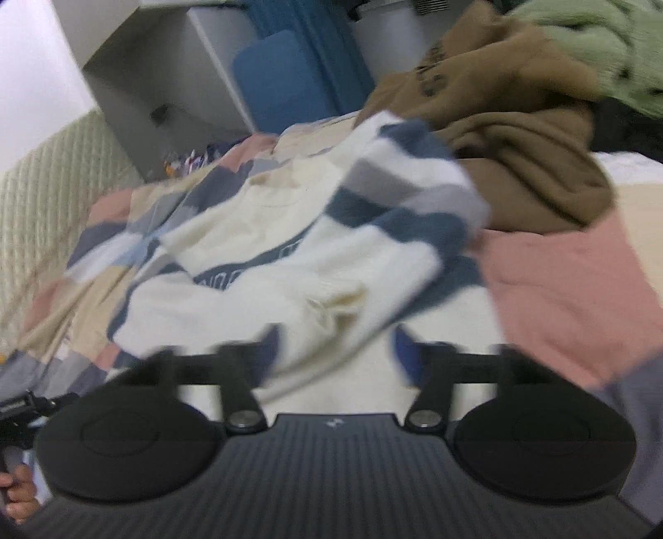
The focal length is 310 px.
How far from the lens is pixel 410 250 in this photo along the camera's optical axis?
0.232 metres

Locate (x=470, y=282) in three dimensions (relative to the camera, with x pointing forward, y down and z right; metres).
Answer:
(0.208, 0.017, 0.095)

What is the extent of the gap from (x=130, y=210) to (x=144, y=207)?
0.051 m

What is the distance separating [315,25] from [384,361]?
217.9 cm

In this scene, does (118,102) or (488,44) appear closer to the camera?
(488,44)

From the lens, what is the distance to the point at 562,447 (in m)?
0.038

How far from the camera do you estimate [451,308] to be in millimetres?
204

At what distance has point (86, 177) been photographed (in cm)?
90.3

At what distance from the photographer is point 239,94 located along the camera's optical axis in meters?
1.349

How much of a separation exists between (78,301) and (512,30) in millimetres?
947

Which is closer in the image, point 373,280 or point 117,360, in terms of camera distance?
point 373,280

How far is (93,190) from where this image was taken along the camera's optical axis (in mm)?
935

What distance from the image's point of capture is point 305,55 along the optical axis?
3.897 ft

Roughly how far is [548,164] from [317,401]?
0.308 meters

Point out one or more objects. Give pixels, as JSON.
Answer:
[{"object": "green garment", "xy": [601, 46]}]

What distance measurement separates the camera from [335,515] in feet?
0.111

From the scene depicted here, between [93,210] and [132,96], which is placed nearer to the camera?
[93,210]

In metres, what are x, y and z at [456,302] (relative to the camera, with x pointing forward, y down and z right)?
(0.204, 0.030, 0.083)
